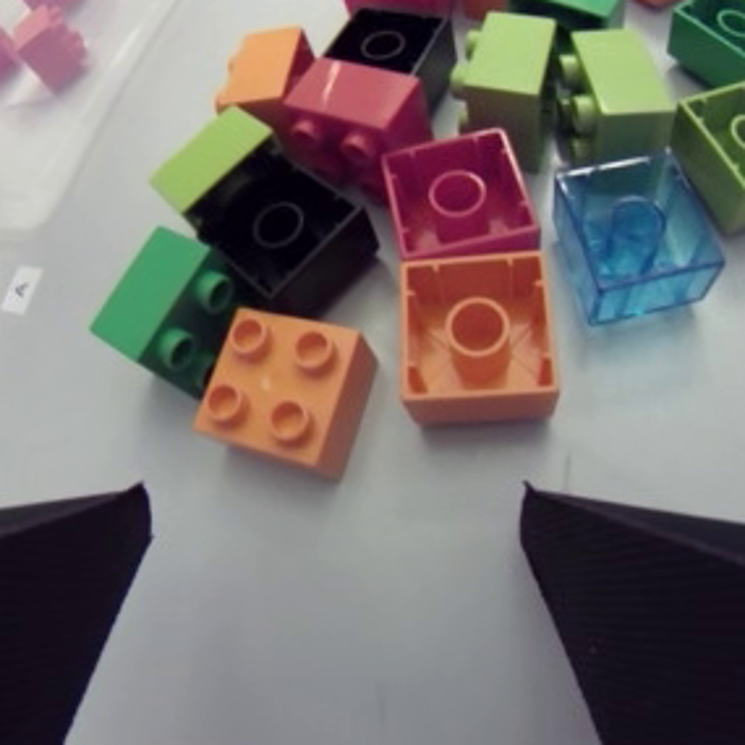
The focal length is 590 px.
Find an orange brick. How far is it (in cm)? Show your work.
Position in the image: (291, 380)
Edges: (266, 456), (310, 322)
Size in pixels = √((310 - 266)² + (456 - 322)²) = 141 px
Physical size ≈ 3.0 cm
Distance from the camera = focal length · physical size / size in pixels = 590 · 3.0 / 141 = 12.6 cm
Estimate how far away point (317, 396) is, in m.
0.126
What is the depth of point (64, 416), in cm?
16.7
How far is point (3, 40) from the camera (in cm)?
15.3
